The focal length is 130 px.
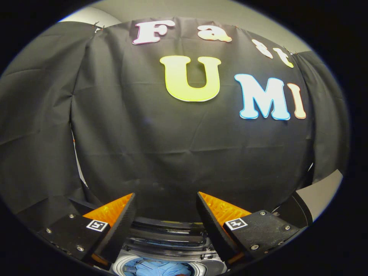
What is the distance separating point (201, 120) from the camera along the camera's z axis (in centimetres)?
61.8

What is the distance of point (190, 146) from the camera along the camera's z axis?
2.045 feet

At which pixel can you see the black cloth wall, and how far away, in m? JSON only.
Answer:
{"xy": [150, 145], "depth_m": 0.585}

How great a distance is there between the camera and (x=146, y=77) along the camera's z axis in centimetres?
54.3

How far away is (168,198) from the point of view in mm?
646

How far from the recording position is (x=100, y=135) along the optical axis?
498 millimetres

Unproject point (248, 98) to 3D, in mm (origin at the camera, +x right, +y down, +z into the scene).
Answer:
(363, -253, 603)

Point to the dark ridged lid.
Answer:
(167,230)

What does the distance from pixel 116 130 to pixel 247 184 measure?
828 mm

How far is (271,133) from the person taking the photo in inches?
24.11

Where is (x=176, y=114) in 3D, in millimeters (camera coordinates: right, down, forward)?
(-36, -131, 597)

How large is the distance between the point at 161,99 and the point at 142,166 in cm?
39.3

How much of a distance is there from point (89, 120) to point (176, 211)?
78.7 centimetres

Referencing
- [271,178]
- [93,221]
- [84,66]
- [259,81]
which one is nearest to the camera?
[93,221]

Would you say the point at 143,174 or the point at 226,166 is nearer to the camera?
the point at 143,174

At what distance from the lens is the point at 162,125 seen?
0.59m

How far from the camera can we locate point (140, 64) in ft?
1.72

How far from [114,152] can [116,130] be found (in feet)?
0.40

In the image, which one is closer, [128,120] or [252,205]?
[128,120]
